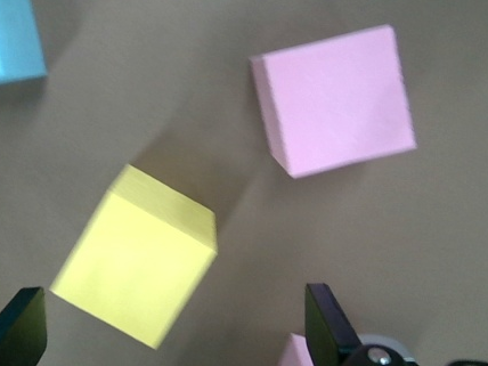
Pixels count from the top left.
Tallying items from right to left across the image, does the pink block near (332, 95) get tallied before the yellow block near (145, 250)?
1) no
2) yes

2

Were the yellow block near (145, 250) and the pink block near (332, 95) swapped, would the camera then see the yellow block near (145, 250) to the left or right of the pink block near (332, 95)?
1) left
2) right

2

